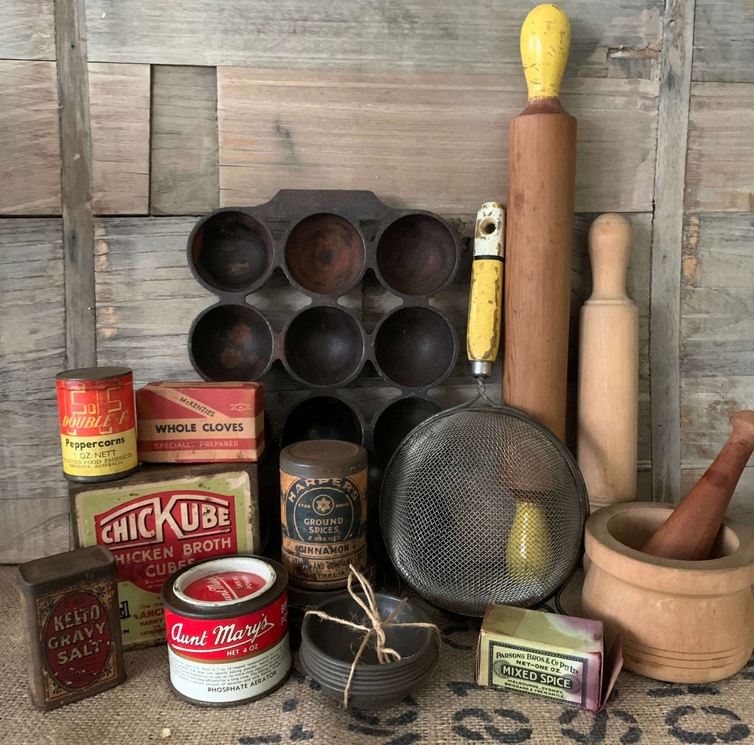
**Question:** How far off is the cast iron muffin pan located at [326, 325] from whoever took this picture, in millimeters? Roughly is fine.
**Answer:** 736 millimetres.

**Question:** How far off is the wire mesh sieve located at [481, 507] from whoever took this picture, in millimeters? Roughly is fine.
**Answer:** 650 millimetres.

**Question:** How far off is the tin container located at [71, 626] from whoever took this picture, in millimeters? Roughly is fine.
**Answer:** 564 millimetres.

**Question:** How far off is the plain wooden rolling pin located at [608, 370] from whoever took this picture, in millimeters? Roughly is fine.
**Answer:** 699 millimetres.

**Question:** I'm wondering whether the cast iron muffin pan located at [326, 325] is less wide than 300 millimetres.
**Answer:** Yes.

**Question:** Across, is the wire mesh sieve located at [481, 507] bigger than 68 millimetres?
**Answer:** Yes.

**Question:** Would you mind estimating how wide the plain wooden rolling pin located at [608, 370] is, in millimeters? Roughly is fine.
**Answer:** 43 millimetres.

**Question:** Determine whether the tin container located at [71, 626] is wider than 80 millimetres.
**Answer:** No.

